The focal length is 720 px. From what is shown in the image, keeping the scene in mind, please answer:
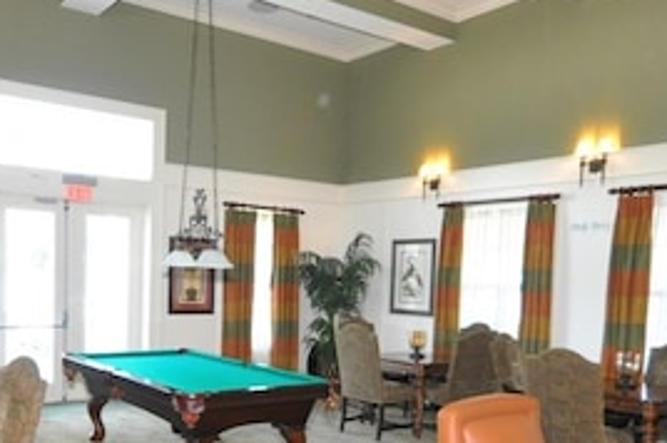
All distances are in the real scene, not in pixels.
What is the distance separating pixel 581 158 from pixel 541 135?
22.8 inches

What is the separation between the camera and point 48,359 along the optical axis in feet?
24.8

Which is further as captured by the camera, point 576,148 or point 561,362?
point 576,148

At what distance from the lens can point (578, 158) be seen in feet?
24.8

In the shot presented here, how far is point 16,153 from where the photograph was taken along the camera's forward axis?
7627mm

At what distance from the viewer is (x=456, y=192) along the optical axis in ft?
28.6

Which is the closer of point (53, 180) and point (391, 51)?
point (53, 180)

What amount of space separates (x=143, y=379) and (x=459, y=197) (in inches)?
193

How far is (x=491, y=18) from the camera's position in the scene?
8605 millimetres

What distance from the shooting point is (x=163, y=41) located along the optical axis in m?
8.70

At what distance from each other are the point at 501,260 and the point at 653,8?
2.76 m

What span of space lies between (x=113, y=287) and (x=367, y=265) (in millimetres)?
3277

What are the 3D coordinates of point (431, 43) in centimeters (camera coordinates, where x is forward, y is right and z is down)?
(909, 113, -204)

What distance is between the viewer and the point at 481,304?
8332mm

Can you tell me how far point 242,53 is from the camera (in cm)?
941

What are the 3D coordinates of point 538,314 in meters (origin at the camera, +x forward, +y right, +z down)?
(7.55, 2.11, 1.01)

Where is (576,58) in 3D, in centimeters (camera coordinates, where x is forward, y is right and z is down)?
(774, 240, -156)

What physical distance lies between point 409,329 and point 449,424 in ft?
20.8

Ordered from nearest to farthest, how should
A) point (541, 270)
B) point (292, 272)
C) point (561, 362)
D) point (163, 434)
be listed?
point (561, 362)
point (163, 434)
point (541, 270)
point (292, 272)

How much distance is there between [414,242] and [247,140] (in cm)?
249

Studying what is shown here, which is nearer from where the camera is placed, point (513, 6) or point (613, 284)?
point (613, 284)

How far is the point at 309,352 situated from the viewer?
31.3 ft

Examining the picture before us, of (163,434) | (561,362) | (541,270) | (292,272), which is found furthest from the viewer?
(292,272)
